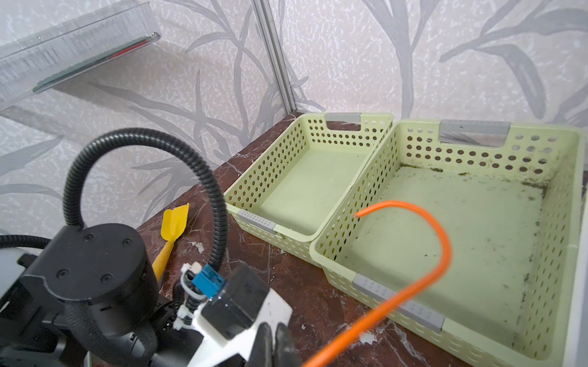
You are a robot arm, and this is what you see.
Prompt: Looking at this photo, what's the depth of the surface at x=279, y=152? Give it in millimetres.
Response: Approx. 526 millimetres

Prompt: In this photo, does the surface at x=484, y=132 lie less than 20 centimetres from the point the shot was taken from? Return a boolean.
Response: False

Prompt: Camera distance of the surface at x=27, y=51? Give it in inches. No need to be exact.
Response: Approx. 16 inches

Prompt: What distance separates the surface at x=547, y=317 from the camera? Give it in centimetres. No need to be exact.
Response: Approx. 21 centimetres

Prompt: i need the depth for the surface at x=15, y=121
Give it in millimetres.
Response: Approx. 434 millimetres

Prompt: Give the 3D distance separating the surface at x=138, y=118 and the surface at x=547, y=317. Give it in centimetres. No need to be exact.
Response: Approx. 75 centimetres

